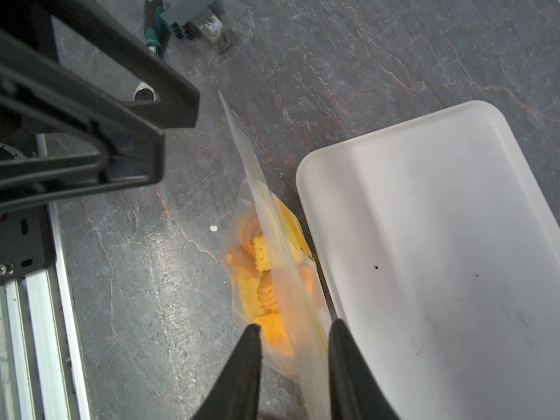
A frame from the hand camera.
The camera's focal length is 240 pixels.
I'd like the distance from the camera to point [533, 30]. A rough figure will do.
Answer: About 32 cm
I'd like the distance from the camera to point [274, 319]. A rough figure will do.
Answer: About 23 cm
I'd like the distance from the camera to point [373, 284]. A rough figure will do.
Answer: About 26 cm
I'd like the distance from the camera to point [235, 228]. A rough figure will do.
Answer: About 27 cm
